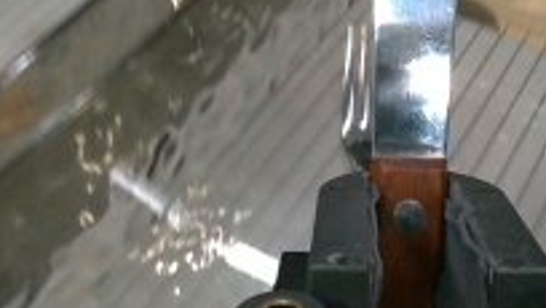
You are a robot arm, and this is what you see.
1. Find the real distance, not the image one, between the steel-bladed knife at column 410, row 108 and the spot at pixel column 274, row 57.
~16.2 cm
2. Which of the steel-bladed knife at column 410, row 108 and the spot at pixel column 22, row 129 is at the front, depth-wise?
the steel-bladed knife at column 410, row 108
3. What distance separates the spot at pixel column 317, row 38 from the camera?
~26.3 cm
